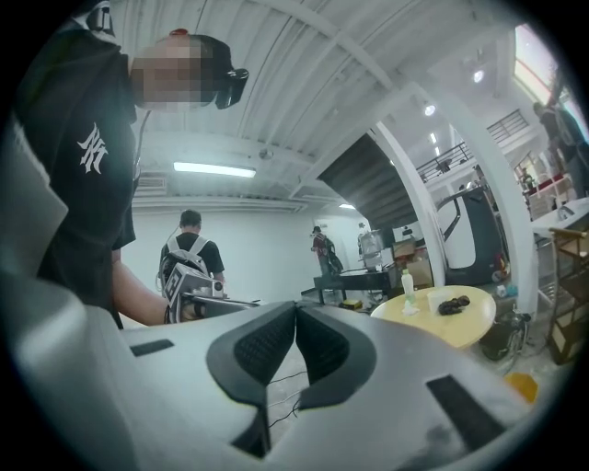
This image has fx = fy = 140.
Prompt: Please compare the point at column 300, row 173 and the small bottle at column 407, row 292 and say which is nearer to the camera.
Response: The small bottle at column 407, row 292.

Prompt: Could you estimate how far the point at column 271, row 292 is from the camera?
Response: About 2.84 m.

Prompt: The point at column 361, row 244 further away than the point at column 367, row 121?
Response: Yep.

